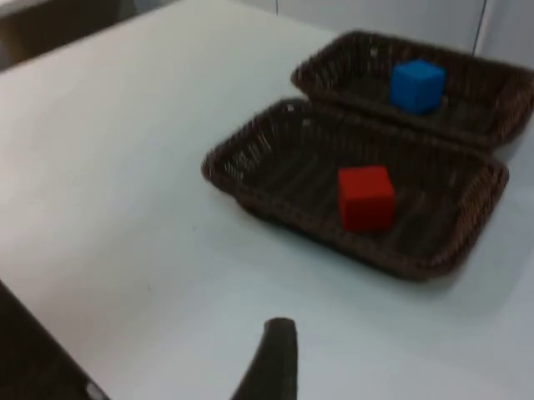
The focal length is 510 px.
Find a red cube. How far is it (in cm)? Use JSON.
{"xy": [366, 197], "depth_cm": 50.6}
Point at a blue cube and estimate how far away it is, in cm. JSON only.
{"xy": [416, 86], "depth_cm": 65.7}
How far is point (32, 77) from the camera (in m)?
0.862
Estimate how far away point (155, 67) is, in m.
0.867
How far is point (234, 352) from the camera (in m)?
0.456
